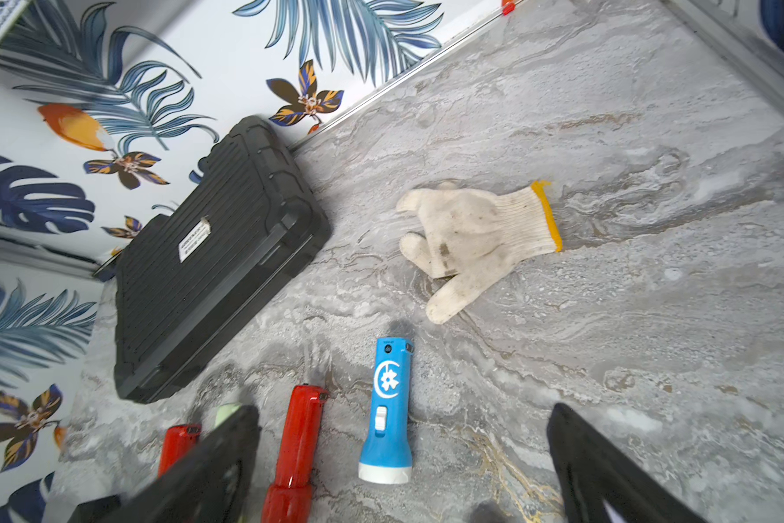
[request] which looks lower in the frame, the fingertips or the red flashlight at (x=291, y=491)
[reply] the red flashlight at (x=291, y=491)
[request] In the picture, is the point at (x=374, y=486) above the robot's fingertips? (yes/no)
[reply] no
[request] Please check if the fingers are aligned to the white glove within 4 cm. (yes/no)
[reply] no
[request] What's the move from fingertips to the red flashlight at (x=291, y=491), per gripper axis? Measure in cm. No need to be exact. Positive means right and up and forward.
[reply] -12, -24, +10
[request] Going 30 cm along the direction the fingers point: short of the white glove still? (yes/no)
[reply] no
